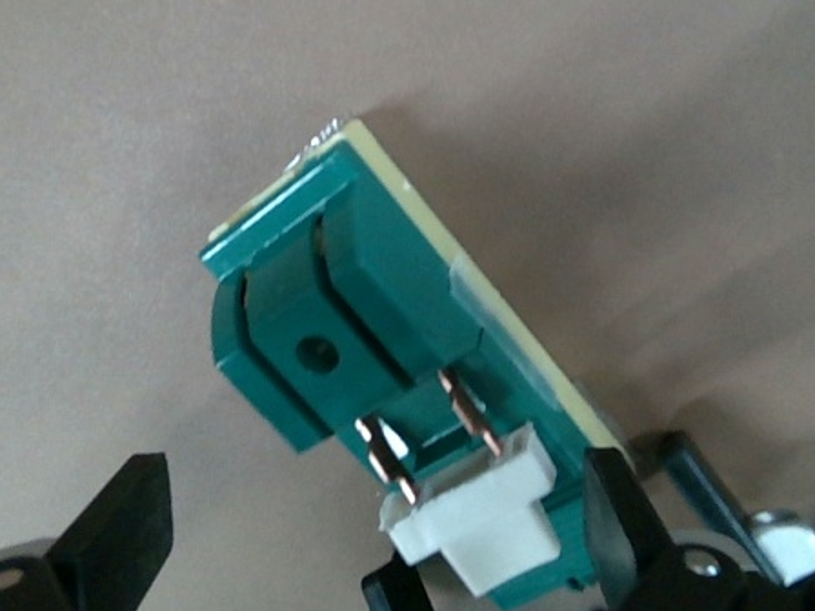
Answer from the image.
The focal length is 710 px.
* **estimated depth of the block at (386, 377):** 5.3 in
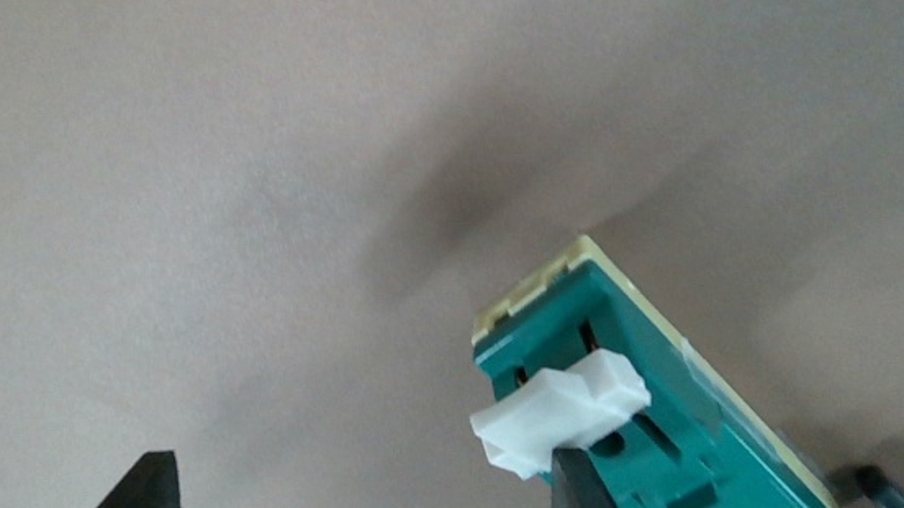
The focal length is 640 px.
* **estimated depth of the lever:** 5.6 in
